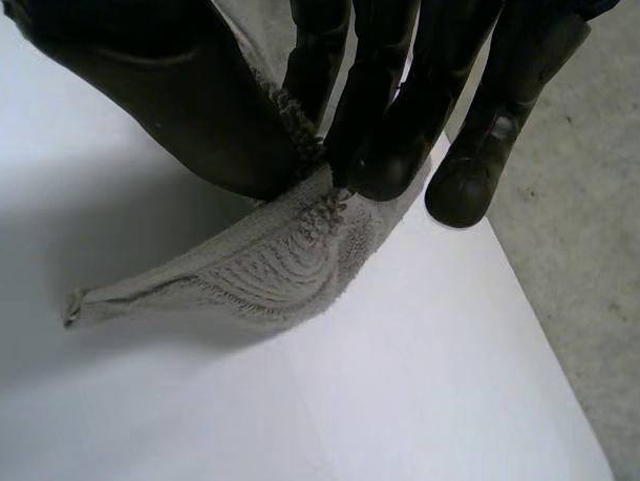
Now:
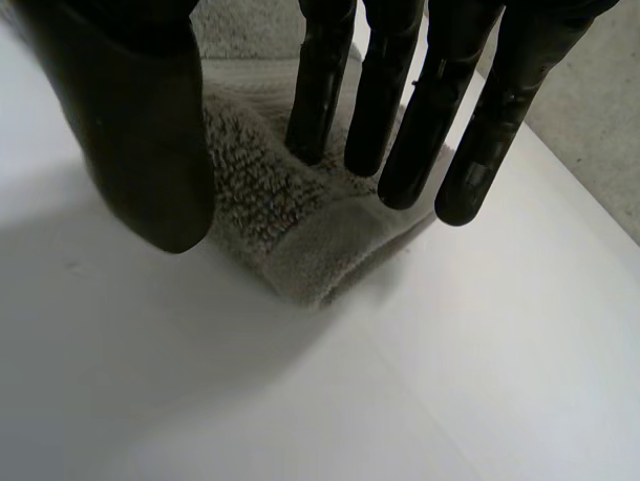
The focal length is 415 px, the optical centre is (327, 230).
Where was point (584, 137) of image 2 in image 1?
[558, 299]
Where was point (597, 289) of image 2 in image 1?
[533, 463]
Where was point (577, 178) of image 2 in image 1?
[544, 331]
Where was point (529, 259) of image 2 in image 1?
[485, 438]
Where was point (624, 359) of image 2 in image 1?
out of view
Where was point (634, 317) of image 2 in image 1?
out of view
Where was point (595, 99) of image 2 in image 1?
[575, 272]
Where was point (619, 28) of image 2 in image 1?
[607, 225]
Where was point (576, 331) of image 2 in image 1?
out of view
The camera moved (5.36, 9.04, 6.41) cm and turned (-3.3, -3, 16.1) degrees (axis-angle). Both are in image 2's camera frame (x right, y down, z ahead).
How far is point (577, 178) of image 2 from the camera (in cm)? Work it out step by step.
Same point in image 1: (544, 331)
Lens distortion: small
With the camera's turn undone = (544, 331) rotated by (3.3, 3, -16.1) degrees = (587, 241)
Disparity in y = 241 - 178 = 63 px
Pixels from centre = 241 - 230 = 11 px
Depth = (focal length * move down - pixels from centre * move ahead) / disparity = (415 * 9.04 - 11 * 6.41) / 63 = (3751.6 - 70.51) / 63 = 3681.09 / 63 = 58.4 cm
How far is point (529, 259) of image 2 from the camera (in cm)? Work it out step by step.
Same point in image 1: (485, 438)
Lens distortion: small
With the camera's turn undone = (485, 438) rotated by (3.3, 3, -16.1) degrees = (555, 359)
Disparity in y = 359 - 259 = 100 px
Pixels from centre = 359 - 230 = 129 px
Depth = (focal length * move down - pixels from centre * move ahead) / disparity = (415 * 9.04 - 129 * 6.41) / 100 = (3751.6 - 826.89) / 100 = 2924.71 / 100 = 29.2 cm
